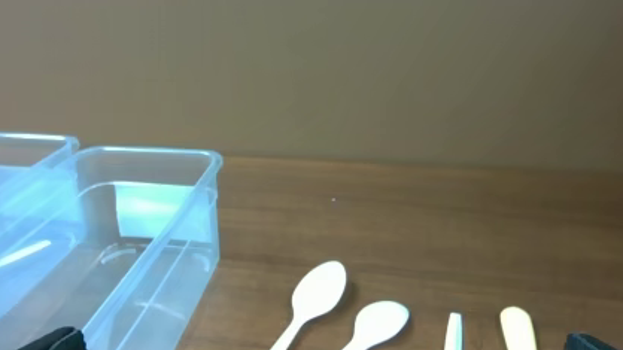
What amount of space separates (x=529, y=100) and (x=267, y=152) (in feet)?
1.105

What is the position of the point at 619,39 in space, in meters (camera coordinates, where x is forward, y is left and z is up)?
(0.525, -0.342, 0.151)

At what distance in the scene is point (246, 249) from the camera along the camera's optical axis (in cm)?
45.7

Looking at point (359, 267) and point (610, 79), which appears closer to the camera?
point (359, 267)

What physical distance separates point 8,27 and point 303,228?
473 millimetres

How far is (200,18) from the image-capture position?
0.586 meters

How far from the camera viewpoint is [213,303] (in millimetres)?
387

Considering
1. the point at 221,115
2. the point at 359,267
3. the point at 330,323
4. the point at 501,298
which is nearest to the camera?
the point at 330,323

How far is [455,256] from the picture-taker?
440 mm

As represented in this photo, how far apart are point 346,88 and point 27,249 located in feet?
1.258

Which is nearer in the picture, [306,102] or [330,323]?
[330,323]

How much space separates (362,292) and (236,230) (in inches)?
6.07

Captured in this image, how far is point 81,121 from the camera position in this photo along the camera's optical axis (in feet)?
2.219

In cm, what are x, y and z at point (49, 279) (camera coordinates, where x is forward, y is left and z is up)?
(41.7, 22.4, -8.9)

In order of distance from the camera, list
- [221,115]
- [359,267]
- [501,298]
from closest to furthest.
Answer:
[501,298] → [359,267] → [221,115]

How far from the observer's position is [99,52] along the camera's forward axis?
0.625 meters

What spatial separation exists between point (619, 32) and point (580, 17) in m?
0.047

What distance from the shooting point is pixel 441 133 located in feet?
1.988

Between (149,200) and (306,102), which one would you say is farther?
(306,102)

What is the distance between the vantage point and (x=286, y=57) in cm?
59.1

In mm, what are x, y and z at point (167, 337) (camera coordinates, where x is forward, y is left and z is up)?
(331, 98, -111)

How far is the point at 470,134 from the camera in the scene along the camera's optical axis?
0.602m

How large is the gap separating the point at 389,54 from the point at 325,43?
7.7cm
